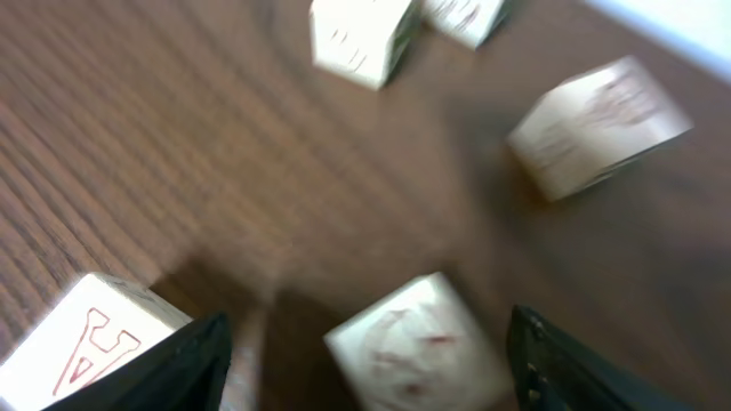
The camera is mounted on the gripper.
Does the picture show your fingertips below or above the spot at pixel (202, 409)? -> Above
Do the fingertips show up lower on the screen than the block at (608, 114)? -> Yes
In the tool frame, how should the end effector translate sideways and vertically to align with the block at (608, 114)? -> Right: 7.6 cm, then up: 4.9 cm
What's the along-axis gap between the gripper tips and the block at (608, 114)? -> About 4.3 cm
